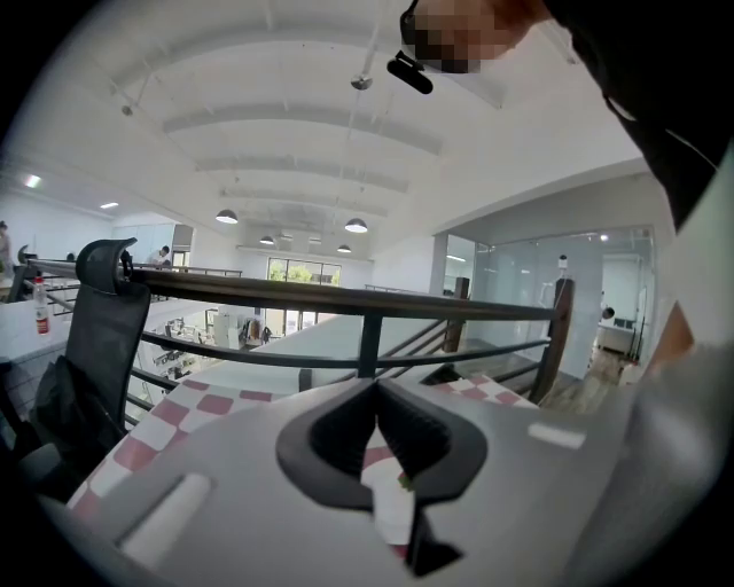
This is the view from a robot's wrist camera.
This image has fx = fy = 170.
please estimate depth for the dark railing near <343, 302>
1: 0.94 m 2: 0.48 m 3: 0.25 m 4: 1.85 m
2
Estimate, in the real 3D scene, the distance from the spot at <431, 250> to the dark railing near <343, 302>.
1: 12.04 m 2: 6.28 m 3: 3.28 m
3
How do the spot at <516, 205> and the spot at <268, 312> compare, which is closer to the camera?
1: the spot at <268, 312> 2: the spot at <516, 205>
2
The spot at <306, 233> vs the spot at <431, 250>: how much deeper into the scene is the first?
1: 1.02 m 2: 1.81 m 3: 0.57 m 4: 0.32 m
2
depth of the spot at <227, 175>
1: 0.73 m 2: 2.94 m 3: 1.47 m
2
